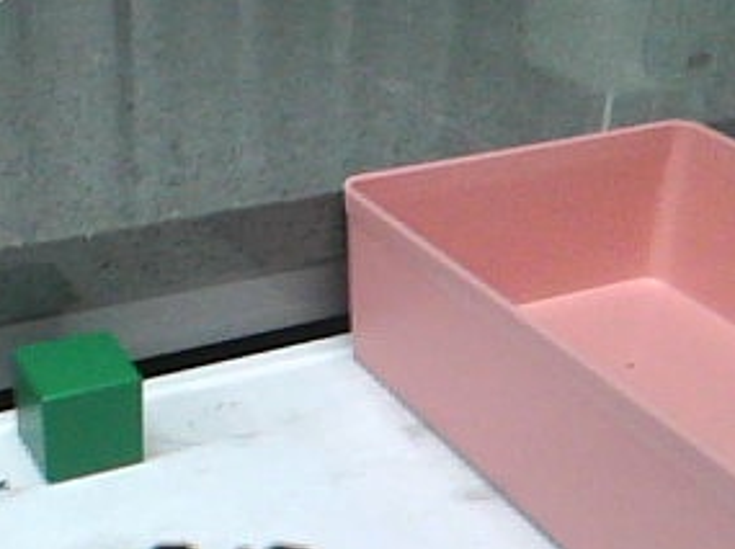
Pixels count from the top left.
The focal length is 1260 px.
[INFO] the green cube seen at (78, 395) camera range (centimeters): 56.7
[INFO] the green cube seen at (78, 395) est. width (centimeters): 5.9
